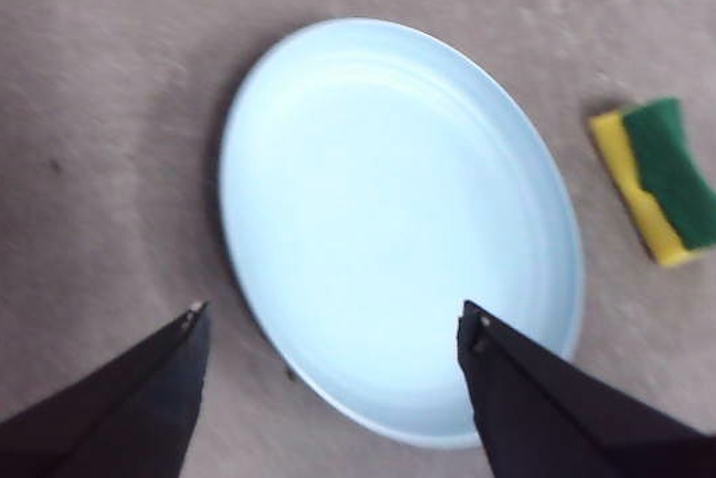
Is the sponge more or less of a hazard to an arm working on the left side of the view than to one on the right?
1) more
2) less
2
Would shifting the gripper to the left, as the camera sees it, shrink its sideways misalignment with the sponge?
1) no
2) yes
1
